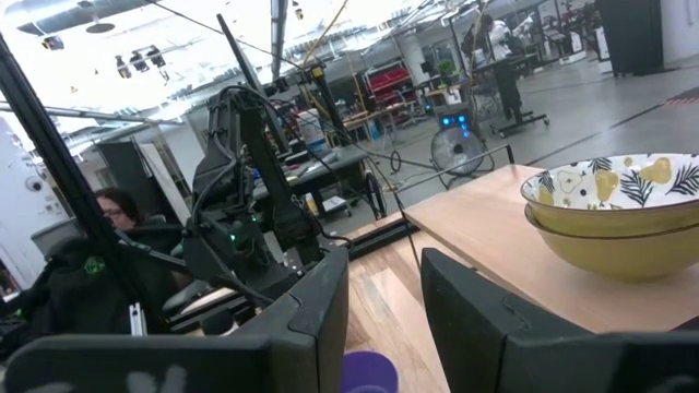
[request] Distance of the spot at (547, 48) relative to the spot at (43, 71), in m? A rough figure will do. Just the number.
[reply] 5.79
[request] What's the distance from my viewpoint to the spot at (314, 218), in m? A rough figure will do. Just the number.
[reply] 0.78
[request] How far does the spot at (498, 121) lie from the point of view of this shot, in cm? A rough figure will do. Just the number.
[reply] 442
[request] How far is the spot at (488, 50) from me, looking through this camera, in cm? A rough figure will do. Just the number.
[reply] 444
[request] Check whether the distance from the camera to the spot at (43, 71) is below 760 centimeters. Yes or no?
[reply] yes
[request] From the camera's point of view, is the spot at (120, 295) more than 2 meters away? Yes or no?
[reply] no
